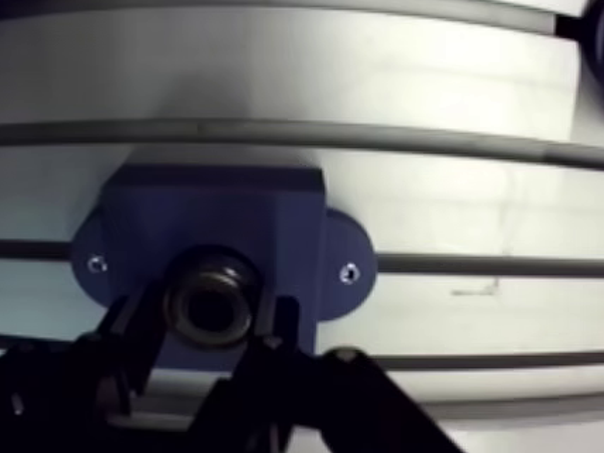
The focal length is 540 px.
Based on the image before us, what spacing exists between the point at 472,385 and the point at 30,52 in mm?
238

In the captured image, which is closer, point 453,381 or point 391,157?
point 391,157

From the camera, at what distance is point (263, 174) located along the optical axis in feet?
0.608

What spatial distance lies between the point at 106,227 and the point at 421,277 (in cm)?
12.3

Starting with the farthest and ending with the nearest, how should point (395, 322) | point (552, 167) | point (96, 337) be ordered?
1. point (395, 322)
2. point (552, 167)
3. point (96, 337)

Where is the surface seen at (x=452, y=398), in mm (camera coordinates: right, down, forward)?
(72, 82, 243)

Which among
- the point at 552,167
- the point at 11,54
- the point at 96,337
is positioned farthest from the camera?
the point at 552,167

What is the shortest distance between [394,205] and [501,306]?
69 millimetres

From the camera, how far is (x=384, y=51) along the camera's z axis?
18.0 cm

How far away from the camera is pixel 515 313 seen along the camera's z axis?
0.730 feet

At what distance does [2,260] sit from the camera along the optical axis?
21.0 centimetres

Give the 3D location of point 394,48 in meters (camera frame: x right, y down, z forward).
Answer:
(0.032, -0.062, 0.179)

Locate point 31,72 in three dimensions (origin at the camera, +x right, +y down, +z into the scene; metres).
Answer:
(-0.101, -0.058, 0.178)

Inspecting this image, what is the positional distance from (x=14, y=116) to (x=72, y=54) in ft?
0.114

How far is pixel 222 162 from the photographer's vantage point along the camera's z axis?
0.638ft

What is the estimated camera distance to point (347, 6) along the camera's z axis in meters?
0.179

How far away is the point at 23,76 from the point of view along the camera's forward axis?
0.179 metres

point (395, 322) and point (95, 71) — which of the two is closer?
point (95, 71)

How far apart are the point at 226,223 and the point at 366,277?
5.9 cm

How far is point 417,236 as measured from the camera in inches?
8.15

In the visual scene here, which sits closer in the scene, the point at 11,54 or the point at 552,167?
the point at 11,54

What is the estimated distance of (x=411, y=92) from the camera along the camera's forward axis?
18.5cm
